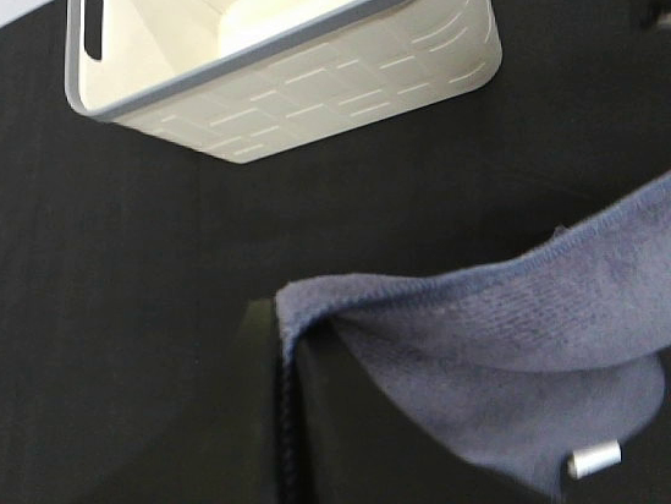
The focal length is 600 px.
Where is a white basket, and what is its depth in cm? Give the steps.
Position in the image: (378, 88)
Endpoints: (66, 40), (499, 40)
Span in pixels = 499 - 66 = 433 px
Actual span: about 38.8 cm
Depth = focal length * actual span / span in pixels = 600 * 38.8 / 433 = 53.8 cm
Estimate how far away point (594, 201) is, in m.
0.471
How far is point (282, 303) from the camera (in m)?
0.112
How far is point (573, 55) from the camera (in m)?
0.505
